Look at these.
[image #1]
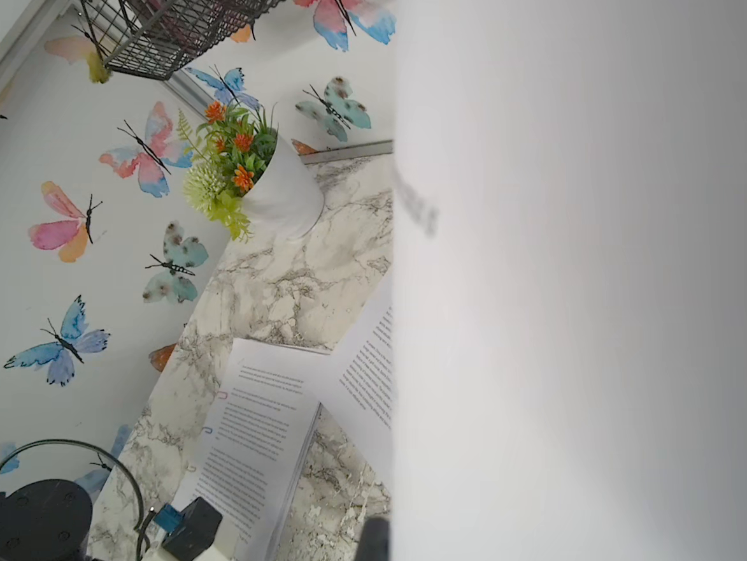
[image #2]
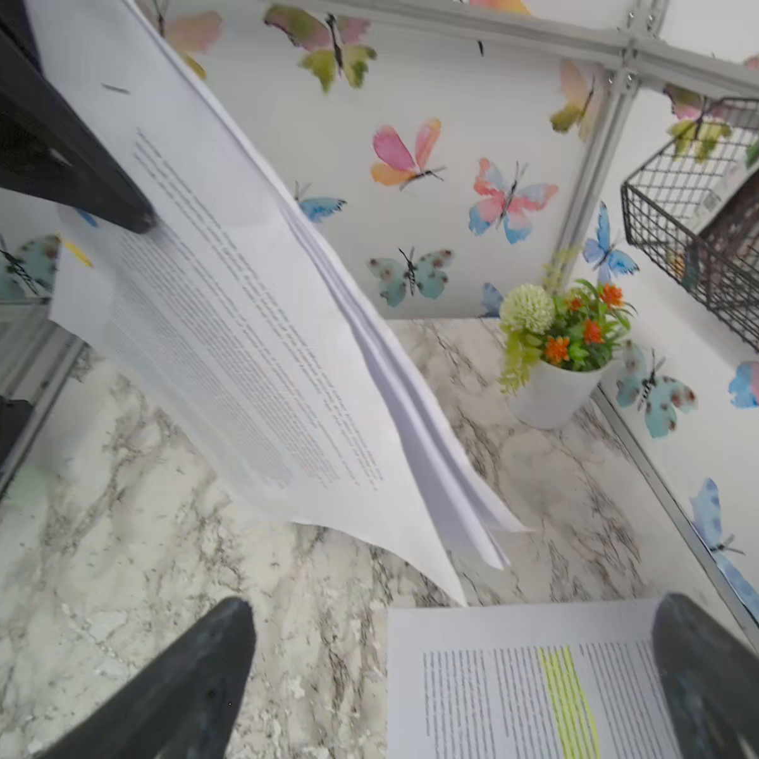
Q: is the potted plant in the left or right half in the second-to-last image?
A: left
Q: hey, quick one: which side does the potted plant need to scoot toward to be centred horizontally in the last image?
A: left
